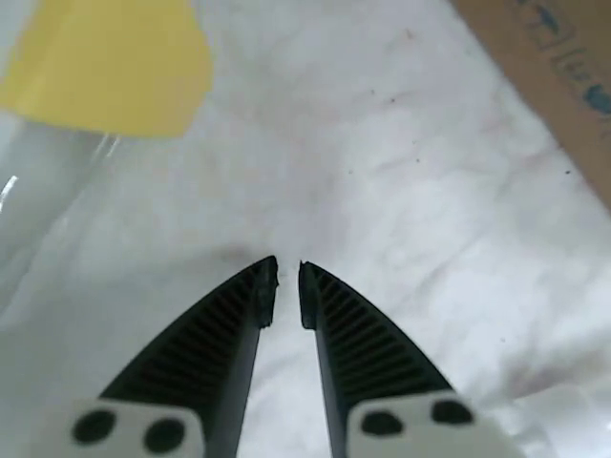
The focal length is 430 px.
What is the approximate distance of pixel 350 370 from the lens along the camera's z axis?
0.091 m

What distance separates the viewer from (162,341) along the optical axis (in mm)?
98

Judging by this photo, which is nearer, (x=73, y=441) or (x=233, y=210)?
(x=73, y=441)

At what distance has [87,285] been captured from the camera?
0.463 ft

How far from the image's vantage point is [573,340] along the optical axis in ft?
0.478

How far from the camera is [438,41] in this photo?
0.136m

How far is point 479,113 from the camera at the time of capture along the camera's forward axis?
0.138 metres

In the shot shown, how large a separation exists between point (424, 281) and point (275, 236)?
51 mm

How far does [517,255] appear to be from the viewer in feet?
0.468

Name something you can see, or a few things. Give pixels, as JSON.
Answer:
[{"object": "cardboard box", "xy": [544, 47]}]

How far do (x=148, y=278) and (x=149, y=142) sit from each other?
0.143 ft

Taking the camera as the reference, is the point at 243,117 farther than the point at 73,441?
Yes

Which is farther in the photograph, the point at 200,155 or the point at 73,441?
the point at 200,155

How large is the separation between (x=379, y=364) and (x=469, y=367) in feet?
0.228

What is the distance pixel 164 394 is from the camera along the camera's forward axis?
0.270 ft

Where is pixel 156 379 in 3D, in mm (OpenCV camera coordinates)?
(-29, 31, 86)

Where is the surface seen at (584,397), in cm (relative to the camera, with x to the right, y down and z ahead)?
(9.4, 5.8, 14.2)
